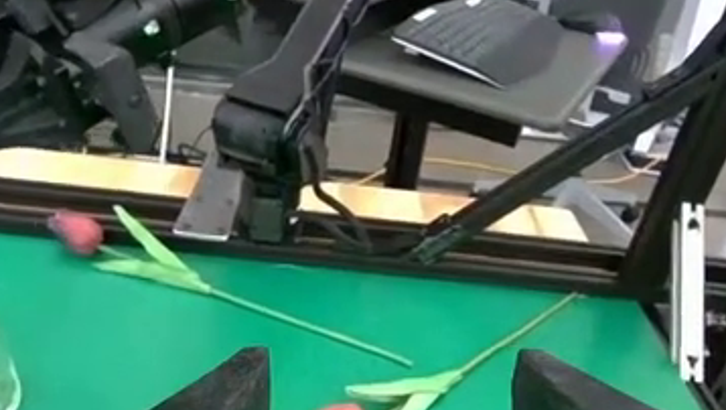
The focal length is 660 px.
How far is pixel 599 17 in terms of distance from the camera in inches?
52.46

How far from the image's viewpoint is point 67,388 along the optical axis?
435mm

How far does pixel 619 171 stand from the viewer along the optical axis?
2653 mm

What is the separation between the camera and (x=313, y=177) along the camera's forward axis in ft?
1.889

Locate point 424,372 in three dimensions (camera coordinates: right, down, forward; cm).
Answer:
(4.8, 13.0, 50.5)

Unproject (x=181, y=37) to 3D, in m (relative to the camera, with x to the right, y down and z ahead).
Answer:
(-0.102, -0.093, 0.373)

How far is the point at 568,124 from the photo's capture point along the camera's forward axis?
0.889 meters

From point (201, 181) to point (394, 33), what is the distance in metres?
0.419

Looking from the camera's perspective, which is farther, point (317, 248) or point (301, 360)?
point (317, 248)

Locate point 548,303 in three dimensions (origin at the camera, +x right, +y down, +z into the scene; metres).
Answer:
(0.172, 0.092, 0.613)

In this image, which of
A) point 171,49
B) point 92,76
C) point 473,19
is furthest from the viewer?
point 473,19

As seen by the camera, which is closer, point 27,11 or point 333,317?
point 27,11

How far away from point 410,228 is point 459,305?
3.87 inches

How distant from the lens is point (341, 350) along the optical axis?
51.4 centimetres

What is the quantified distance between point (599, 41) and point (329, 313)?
922mm

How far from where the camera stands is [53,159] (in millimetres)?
706

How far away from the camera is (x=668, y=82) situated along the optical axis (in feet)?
1.764

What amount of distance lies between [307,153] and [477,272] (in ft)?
0.650

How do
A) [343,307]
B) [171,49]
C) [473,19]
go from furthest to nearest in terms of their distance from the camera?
1. [473,19]
2. [343,307]
3. [171,49]

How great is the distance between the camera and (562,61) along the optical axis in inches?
43.06

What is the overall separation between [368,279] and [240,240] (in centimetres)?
12.3

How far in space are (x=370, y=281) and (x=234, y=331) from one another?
142 mm

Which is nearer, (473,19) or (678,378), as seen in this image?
(678,378)
